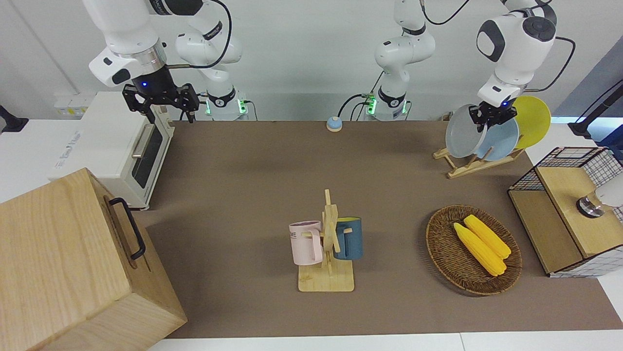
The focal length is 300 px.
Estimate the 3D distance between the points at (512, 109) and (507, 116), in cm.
2.2
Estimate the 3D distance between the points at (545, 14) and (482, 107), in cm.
25.1
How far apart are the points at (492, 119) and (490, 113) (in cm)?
5.9
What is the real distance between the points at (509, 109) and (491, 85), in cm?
14.2
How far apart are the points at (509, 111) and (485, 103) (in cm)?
8.9
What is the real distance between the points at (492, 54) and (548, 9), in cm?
16.0
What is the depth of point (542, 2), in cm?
73.8
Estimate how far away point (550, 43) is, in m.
0.662
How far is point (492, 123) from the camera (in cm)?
91.2
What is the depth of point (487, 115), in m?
0.877
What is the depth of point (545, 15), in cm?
72.2
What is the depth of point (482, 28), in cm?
75.3
